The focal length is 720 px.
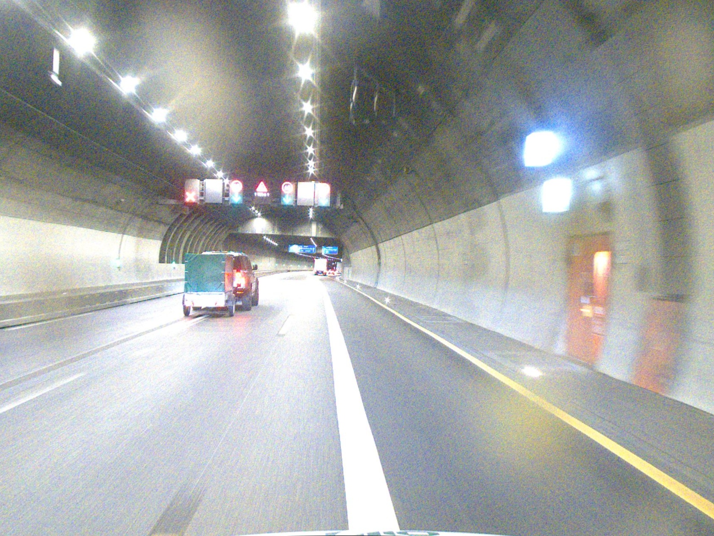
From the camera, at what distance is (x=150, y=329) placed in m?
16.3

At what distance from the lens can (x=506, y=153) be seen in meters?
15.1

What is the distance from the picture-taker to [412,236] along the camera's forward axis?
33.3 m

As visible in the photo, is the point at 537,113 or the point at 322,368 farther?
the point at 537,113

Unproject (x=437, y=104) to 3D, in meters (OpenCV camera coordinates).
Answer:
(1.93, -3.72, 17.22)

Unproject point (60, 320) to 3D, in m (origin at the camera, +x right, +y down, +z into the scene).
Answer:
(-7.68, 1.30, 18.54)

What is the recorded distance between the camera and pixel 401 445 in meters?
6.20

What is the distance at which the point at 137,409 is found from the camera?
296 inches

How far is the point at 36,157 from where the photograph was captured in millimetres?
27063

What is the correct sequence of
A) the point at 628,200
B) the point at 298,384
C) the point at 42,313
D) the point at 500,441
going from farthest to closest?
1. the point at 42,313
2. the point at 628,200
3. the point at 298,384
4. the point at 500,441

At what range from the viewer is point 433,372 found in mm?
10447

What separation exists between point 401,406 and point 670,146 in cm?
448

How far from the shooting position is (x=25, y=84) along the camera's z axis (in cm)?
2175

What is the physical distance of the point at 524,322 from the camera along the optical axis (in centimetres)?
1530

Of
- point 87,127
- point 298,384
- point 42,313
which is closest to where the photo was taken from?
point 298,384

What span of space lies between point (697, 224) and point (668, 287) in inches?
39.5

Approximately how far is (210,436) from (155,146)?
31.8 metres

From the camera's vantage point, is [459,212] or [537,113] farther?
[459,212]

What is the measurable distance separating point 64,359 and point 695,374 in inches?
355

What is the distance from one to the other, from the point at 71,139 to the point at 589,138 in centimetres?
2302

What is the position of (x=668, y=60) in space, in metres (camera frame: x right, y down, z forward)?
(3.45, -2.19, 8.04)

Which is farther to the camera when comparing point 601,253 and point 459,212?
point 459,212

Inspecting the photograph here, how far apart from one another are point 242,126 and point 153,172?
24.8 ft
